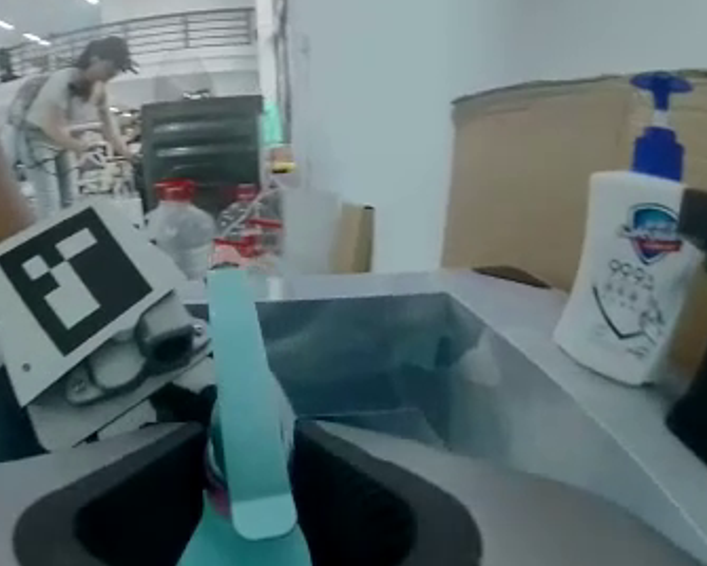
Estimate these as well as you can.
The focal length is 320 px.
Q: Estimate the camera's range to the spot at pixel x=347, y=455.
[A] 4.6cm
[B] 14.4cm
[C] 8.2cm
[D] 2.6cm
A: C
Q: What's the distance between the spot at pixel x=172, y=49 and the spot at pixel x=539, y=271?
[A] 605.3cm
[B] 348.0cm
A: A
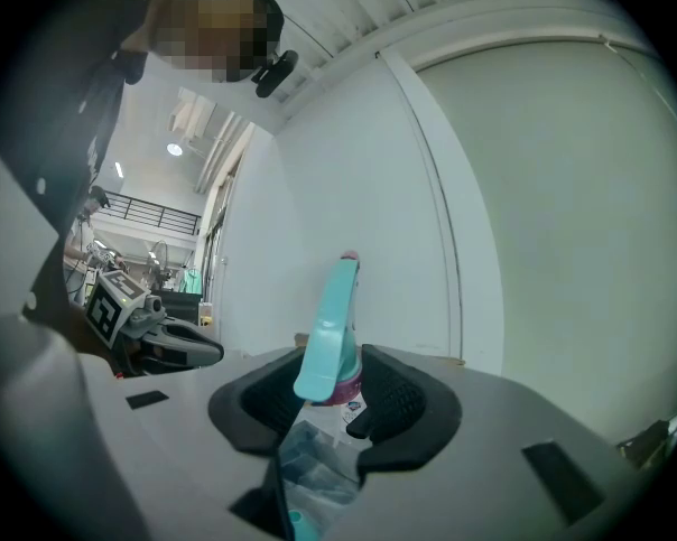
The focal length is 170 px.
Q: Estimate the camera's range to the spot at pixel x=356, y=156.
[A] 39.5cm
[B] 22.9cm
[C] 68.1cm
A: C
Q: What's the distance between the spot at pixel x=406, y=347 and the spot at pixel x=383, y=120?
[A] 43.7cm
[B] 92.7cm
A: B
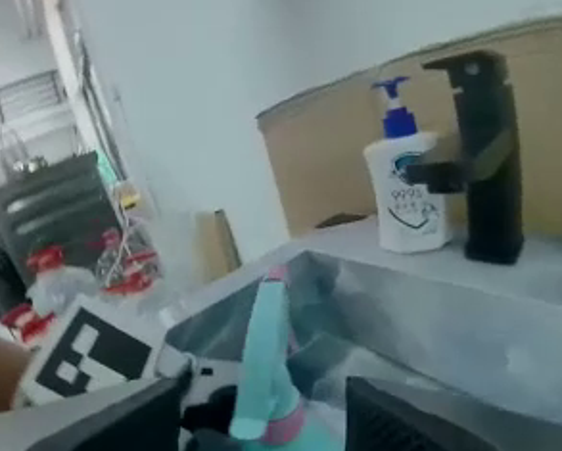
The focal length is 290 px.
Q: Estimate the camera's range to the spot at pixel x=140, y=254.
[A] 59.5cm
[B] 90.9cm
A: B
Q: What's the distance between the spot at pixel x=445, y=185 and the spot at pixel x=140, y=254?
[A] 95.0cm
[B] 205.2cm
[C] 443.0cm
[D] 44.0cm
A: A
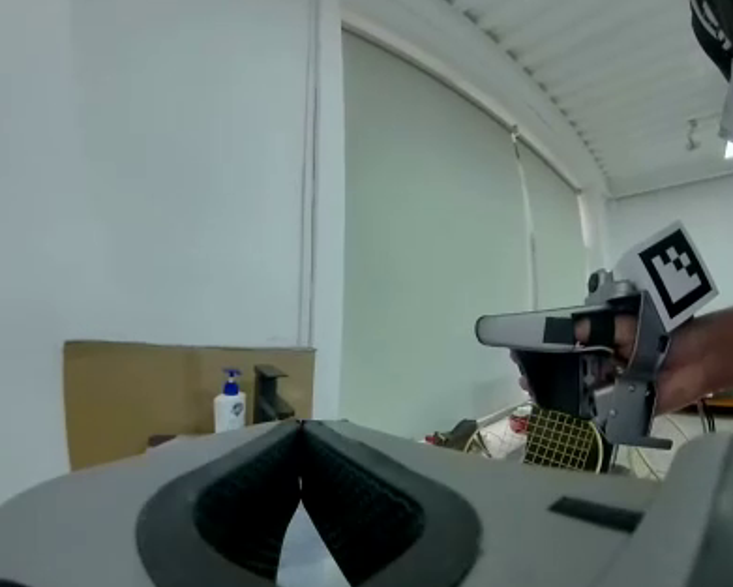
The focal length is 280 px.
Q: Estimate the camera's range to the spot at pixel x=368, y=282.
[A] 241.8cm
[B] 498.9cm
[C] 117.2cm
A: C
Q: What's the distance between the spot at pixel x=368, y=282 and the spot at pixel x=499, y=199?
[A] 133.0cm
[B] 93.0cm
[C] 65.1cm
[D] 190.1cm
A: A
